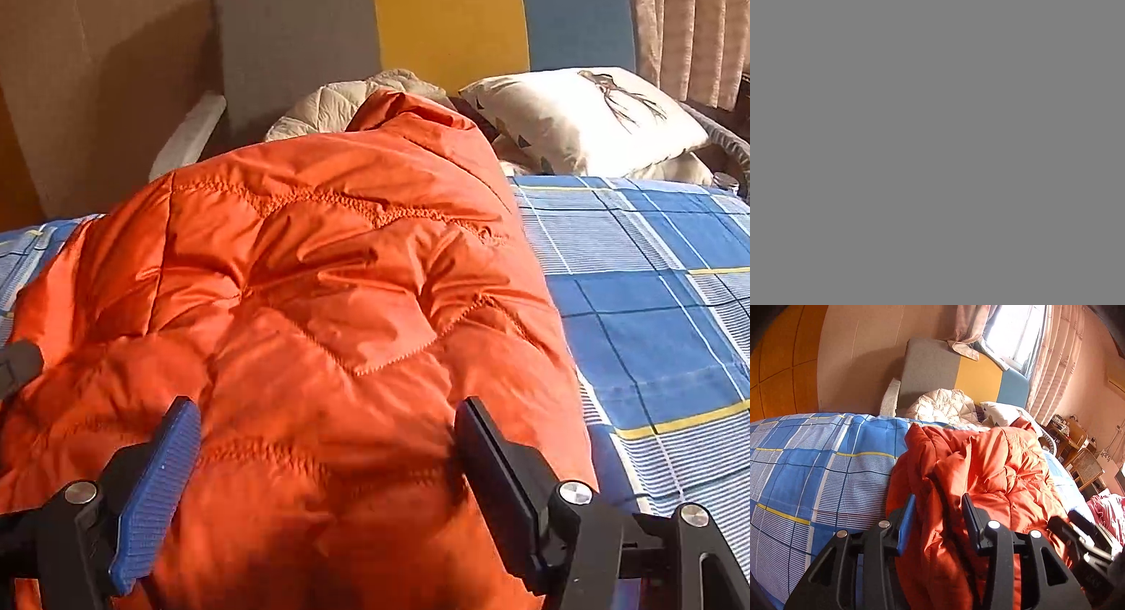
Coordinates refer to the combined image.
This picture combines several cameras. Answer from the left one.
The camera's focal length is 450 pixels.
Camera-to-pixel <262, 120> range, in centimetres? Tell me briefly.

The picture puts pixel <262, 120> at a depth of 94.1 cm.

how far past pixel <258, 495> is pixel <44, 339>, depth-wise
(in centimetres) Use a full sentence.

How much farther pixel <44, 339> is than pixel <258, 495> from the camera: 4.7 cm.

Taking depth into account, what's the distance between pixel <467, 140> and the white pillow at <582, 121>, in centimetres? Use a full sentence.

The vector from pixel <467, 140> to the white pillow at <582, 121> has a length of 58.4 cm.

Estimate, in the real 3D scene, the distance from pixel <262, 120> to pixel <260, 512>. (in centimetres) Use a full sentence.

A straight line from pixel <262, 120> to pixel <260, 512> would be 99.2 cm long.

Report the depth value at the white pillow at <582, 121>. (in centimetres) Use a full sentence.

The white pillow at <582, 121> is at a depth of 66.4 cm.

